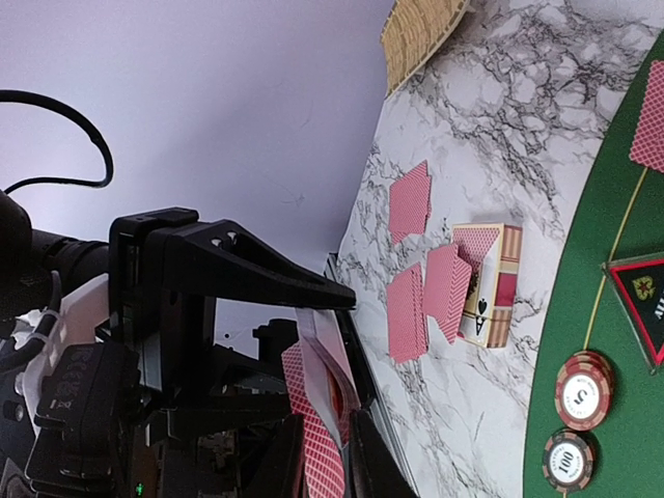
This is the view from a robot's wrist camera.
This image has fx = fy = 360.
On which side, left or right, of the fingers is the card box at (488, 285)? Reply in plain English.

To center on the card box at (488, 285), the arm must translate right.

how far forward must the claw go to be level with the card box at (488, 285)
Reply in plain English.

Measured along the approach axis, the fingertips are short of the card box at (488, 285) by 0.139 m.

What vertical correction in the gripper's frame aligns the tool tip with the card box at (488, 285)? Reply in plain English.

For the arm to point straight at the card box at (488, 285), its up/down shift in the gripper frame is 0.042 m down.

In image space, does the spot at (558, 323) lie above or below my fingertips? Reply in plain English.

The spot at (558, 323) appears above the fingertips in the shot.

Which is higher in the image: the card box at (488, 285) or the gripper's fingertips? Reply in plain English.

In the image, the card box at (488, 285) appears higher than the gripper's fingertips.

